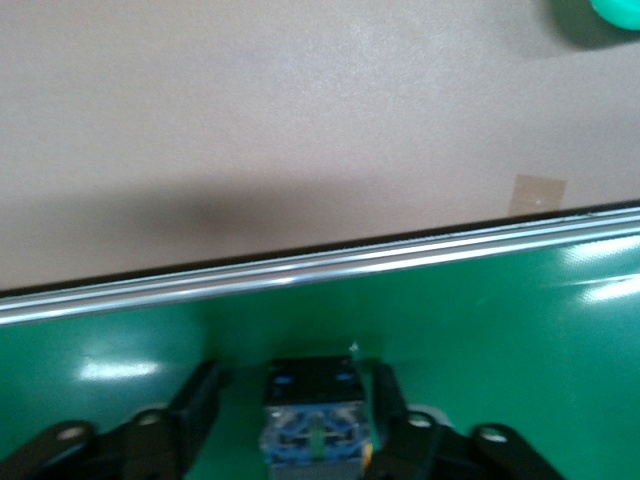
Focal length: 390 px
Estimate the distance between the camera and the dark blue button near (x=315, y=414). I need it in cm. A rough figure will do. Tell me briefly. 16 cm, roughly.
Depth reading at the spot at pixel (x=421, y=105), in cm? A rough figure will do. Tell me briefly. Approximately 19 cm.
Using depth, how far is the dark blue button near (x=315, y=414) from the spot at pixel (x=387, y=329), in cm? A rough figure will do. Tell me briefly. About 5 cm apart.
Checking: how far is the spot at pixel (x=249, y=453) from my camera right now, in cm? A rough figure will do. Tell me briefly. The spot at pixel (x=249, y=453) sits about 20 cm away.
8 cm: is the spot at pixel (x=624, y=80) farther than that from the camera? yes
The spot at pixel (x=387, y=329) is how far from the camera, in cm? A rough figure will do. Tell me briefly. About 19 cm from the camera.
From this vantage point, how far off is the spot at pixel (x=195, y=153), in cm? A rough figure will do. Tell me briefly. That's 19 cm.
